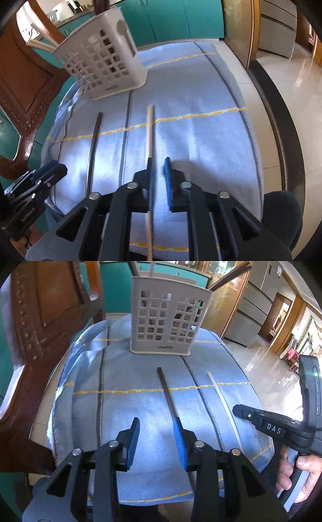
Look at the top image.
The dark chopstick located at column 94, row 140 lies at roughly 7.3 in from the camera.
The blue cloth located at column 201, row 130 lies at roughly 5.6 in from the camera.
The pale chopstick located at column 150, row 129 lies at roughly 6.4 in from the camera.
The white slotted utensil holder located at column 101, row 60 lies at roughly 6.5 in from the camera.
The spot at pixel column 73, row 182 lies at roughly 6.2 in from the camera.
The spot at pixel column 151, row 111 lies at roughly 7.0 in from the camera.
